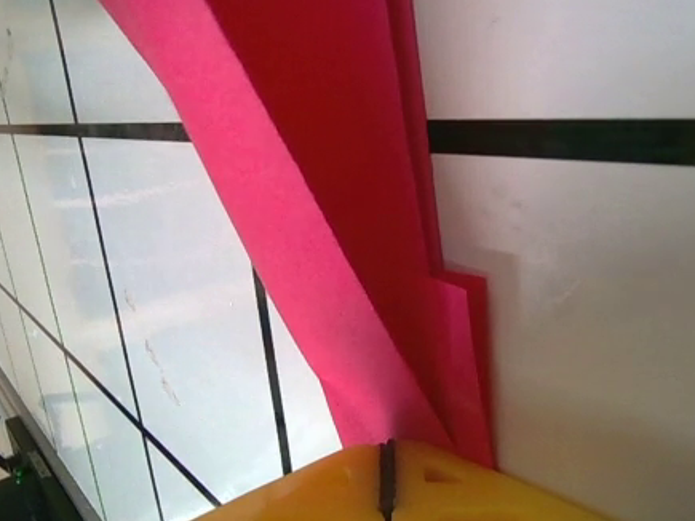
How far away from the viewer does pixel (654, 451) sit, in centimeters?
6.1 centimeters
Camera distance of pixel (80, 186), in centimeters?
20.4 centimeters
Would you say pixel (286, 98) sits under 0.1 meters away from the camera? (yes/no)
yes
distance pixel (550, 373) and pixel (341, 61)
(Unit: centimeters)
4.2 centimeters
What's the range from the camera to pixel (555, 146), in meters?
0.061 meters
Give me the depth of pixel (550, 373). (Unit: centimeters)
6.9 centimeters
